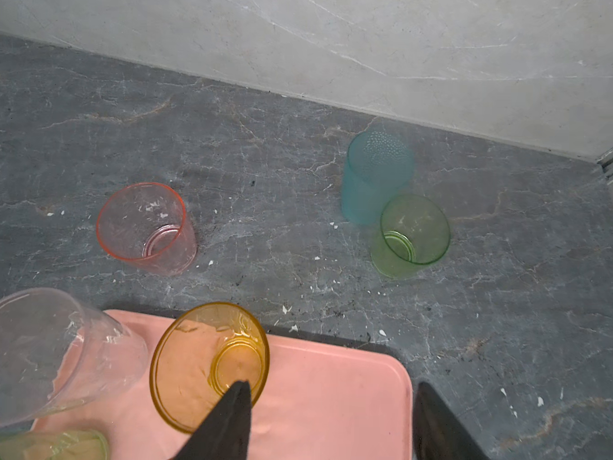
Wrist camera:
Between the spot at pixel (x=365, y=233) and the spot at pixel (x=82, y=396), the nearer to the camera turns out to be the spot at pixel (x=82, y=396).
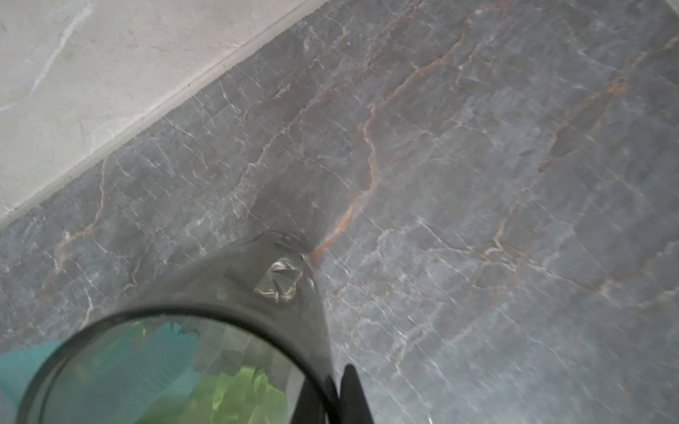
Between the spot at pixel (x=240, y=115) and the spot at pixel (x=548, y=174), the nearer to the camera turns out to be the spot at pixel (x=548, y=174).
